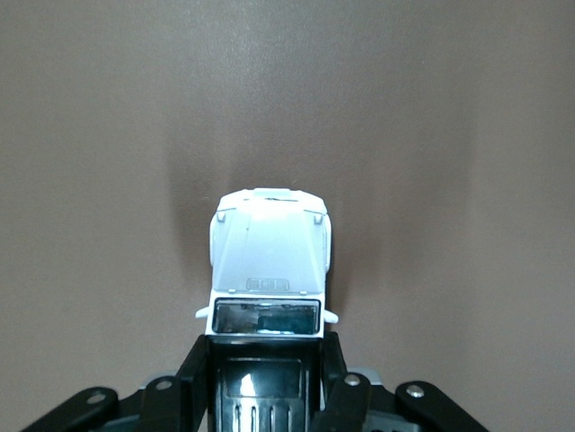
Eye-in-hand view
How far away from the viewer does pixel (x=248, y=85) sit? A rough figure will do. Use a full sentence.
=> Relative to the camera, pixel (x=248, y=85) sits at a depth of 6 inches.
Tell me how far it is between pixel (x=196, y=179) and pixel (x=96, y=172). A rough figure will do. Use a full sentence.
=> distance from pixel (x=196, y=179) to pixel (x=96, y=172) is roughly 2 inches
Checking: how far is pixel (x=46, y=140) from my camera right now? A rough figure will do. Use a full sentence.
=> Pixel (x=46, y=140) sits 6 inches from the camera.
